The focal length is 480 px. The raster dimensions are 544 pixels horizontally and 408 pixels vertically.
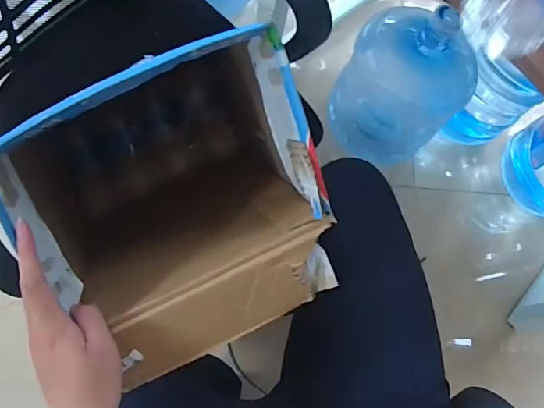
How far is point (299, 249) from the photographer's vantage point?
409mm

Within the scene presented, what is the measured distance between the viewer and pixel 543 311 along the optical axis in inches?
43.75

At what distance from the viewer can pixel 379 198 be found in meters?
0.65

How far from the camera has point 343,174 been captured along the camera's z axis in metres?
0.66

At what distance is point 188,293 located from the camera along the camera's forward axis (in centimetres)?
39.0

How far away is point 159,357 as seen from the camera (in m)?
0.41

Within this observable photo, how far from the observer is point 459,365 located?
1127 millimetres

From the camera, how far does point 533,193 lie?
114.3 cm
